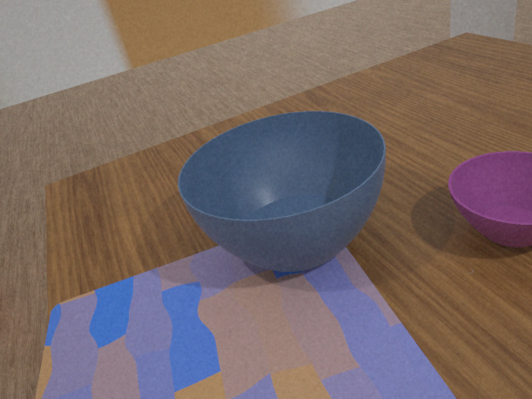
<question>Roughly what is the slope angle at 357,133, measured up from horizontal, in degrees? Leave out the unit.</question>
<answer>82</answer>
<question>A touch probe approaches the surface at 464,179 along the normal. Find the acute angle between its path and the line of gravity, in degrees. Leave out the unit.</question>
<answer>66</answer>
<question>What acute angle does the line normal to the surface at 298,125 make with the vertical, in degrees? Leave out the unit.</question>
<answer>83</answer>
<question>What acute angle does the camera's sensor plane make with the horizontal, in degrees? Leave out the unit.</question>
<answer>57</answer>
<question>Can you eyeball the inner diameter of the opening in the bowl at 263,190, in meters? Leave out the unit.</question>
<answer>0.17</answer>
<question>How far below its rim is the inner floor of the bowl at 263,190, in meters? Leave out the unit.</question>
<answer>0.08</answer>
